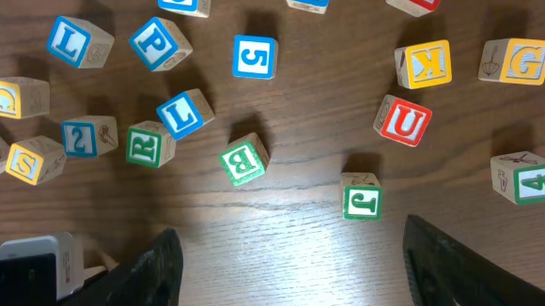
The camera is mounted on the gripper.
> In terms of the image's left and right, which way does the red-edged block at (403, 117) go to reach the wooden block at (516, 57)? Return JSON.
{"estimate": "right"}
> On screen, is the wooden block at (516, 57) positioned down or up compared with the red-edged block at (403, 117)? Return JSON.
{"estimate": "up"}
